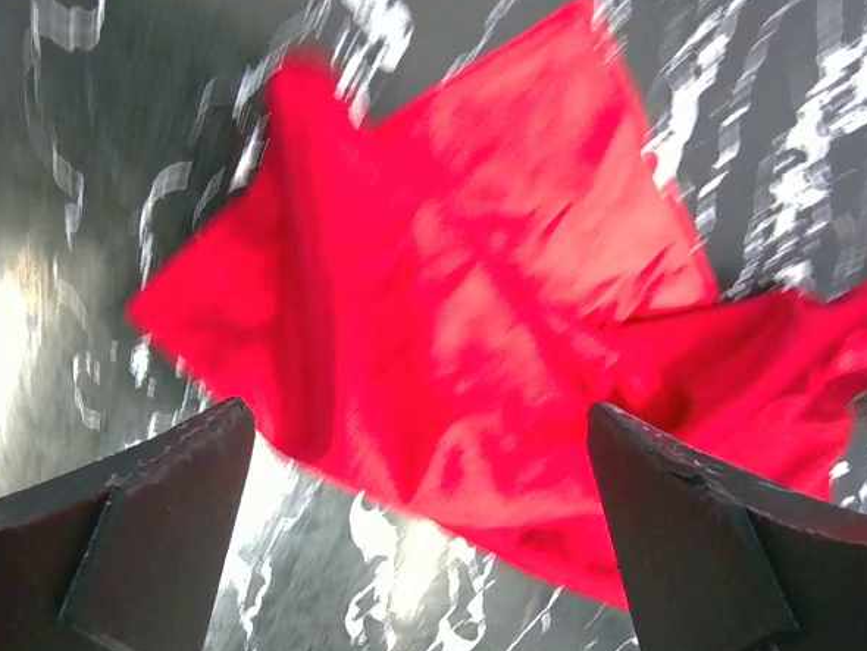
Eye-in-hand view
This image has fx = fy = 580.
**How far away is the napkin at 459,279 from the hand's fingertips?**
It measures 7.9 cm.

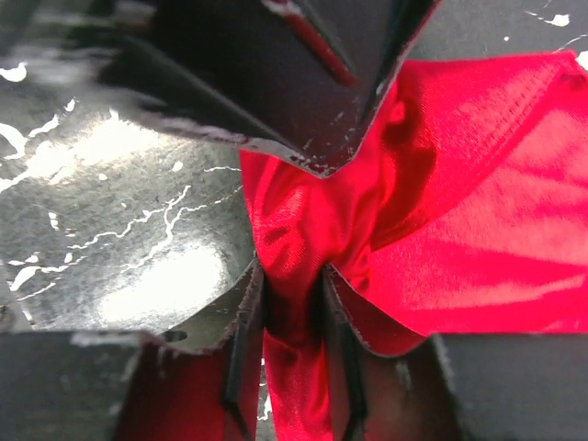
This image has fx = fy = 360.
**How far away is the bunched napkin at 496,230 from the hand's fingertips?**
It measures 9.3 cm.

